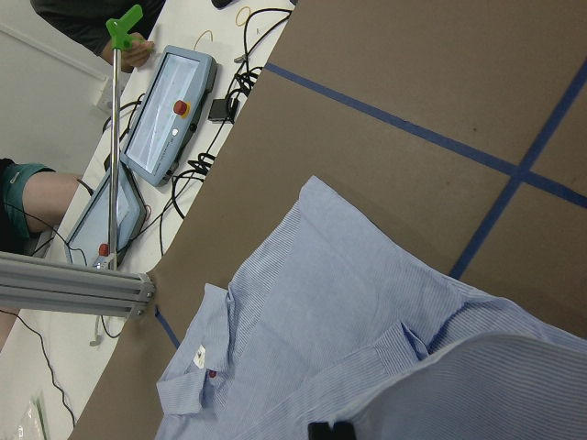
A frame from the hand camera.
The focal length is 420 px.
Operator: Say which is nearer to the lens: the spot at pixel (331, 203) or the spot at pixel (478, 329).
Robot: the spot at pixel (478, 329)
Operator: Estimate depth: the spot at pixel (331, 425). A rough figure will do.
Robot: roughly 7 inches
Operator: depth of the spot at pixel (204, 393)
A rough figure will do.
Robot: roughly 21 inches
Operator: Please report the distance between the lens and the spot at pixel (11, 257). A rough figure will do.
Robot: roughly 21 inches
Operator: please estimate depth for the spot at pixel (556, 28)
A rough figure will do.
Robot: roughly 15 inches
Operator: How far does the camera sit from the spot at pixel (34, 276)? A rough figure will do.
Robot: roughly 21 inches
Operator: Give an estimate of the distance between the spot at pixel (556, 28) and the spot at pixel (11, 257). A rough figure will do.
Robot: roughly 25 inches
